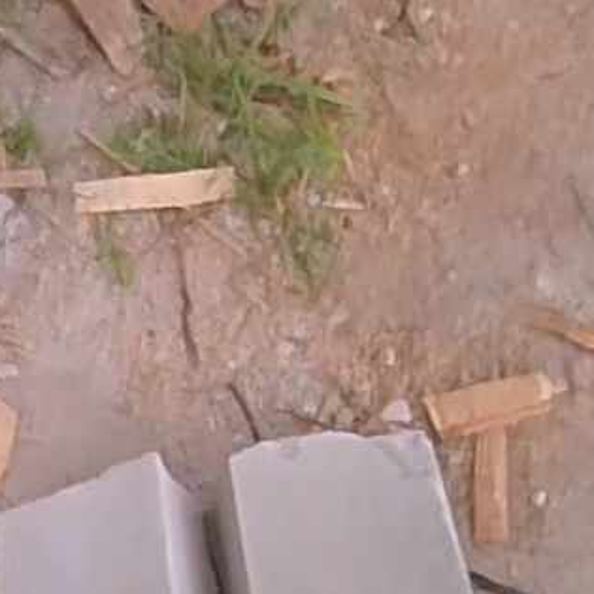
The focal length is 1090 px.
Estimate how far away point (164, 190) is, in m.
0.699
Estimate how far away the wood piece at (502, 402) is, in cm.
65.0
